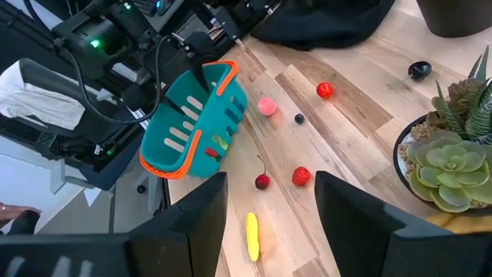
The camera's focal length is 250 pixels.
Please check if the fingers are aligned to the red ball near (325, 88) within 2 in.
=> Nope
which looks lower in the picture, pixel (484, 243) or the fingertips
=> Pixel (484, 243)
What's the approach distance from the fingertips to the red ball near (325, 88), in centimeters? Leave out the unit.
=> 30.0
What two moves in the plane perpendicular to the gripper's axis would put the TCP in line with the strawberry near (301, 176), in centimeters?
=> 5.9 right, 11.4 down
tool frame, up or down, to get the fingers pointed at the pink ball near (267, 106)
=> down
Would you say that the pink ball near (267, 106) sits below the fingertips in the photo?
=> Nope
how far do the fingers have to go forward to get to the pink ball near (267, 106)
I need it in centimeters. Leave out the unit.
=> 34.3
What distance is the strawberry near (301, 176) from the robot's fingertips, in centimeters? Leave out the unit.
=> 24.6
